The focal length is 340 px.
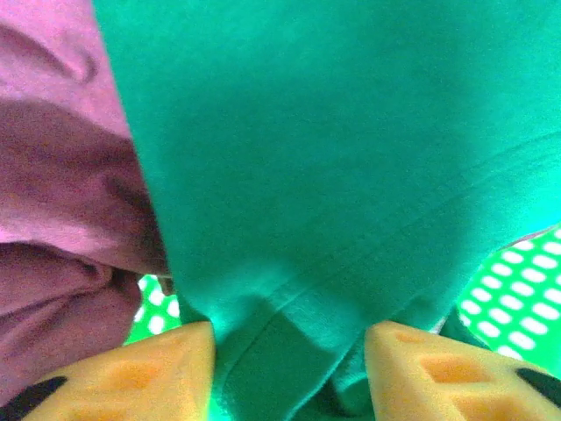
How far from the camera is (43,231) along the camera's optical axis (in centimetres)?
6.8

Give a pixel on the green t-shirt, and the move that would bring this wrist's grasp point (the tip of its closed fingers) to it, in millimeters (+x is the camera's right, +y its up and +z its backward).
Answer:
(333, 159), offset (9, 46, 20)

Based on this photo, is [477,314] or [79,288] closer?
[79,288]

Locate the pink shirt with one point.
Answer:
(53,174)

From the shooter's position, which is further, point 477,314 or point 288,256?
point 477,314

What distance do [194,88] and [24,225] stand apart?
0.141ft

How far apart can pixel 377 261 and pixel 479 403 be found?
0.111ft

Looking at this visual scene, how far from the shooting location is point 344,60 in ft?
0.215

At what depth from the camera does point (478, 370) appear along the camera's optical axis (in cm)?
6.7

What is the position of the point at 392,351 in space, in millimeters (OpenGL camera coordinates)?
(24, -30, -74)

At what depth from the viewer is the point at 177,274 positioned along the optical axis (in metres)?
0.076

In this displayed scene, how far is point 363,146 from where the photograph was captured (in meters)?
0.075

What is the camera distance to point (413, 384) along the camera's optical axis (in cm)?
6.2

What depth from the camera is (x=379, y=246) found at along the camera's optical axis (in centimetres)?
8.2

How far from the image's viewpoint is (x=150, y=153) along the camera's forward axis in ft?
0.221

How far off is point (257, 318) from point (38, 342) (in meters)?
0.048

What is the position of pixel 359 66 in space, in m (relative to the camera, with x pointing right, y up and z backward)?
(0.015, 0.028, -0.067)

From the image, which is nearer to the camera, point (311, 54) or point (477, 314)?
point (311, 54)

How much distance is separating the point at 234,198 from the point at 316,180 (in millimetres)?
18
